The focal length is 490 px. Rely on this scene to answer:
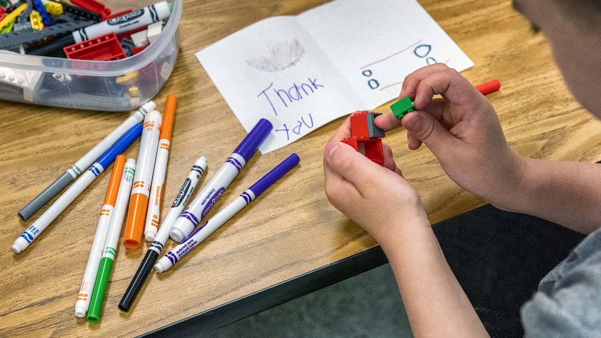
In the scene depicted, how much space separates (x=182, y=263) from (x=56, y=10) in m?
0.43

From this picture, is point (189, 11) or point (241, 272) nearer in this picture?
point (241, 272)

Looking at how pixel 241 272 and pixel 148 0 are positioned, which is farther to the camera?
pixel 148 0

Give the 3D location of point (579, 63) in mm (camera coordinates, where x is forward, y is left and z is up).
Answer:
(391, -225, 85)

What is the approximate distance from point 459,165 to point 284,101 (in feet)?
0.85

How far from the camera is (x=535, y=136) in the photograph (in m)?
0.65

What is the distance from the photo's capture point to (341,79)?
0.71m

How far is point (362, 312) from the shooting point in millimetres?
945

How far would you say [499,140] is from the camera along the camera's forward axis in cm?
55

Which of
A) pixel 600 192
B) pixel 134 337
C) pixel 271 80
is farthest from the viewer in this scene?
pixel 271 80

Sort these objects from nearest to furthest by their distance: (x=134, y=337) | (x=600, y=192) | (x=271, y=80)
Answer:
(x=134, y=337)
(x=600, y=192)
(x=271, y=80)

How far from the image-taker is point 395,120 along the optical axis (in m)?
0.55

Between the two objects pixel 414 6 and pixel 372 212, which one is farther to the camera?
pixel 414 6

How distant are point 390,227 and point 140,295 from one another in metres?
0.27

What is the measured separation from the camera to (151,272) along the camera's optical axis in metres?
0.53

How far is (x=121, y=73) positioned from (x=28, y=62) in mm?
110

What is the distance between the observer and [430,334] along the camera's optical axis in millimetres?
459

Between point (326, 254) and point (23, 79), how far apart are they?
444 mm

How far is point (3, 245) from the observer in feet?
1.78

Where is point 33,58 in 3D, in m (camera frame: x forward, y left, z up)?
(0.60, 0.33, 0.14)

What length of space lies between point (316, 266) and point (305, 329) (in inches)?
17.0

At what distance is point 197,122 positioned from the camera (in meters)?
0.66

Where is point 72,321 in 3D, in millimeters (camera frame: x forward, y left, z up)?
(495, 232, -155)
